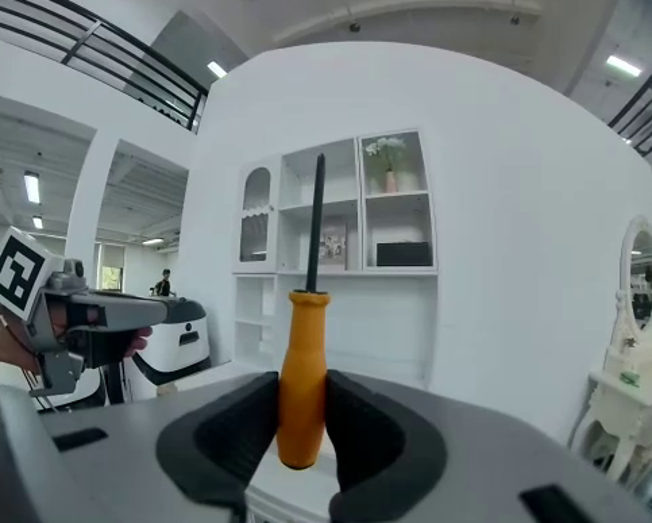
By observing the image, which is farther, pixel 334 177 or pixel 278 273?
pixel 334 177

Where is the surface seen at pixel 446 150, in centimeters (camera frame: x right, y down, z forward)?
(62.9, -57.2, 92.7)

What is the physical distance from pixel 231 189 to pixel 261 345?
1171 mm

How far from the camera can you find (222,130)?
1632mm

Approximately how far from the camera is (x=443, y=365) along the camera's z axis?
2.712ft

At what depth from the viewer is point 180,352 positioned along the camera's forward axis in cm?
95.6

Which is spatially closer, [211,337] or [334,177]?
[334,177]

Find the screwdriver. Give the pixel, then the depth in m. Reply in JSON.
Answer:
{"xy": [304, 368], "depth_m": 0.097}

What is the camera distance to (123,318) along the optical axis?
13.6cm

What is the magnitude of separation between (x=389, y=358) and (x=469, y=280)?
0.526 metres

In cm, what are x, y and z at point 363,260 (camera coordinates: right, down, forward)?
(15.1, -0.6, 81.1)

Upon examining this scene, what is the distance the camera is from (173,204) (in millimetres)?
2795

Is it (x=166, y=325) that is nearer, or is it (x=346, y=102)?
(x=166, y=325)

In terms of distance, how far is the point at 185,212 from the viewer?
1.677 meters

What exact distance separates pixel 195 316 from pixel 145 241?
17.389ft

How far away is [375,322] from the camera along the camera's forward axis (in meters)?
0.993

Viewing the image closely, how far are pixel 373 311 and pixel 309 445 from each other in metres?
0.958

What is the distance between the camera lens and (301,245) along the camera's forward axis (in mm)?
1179
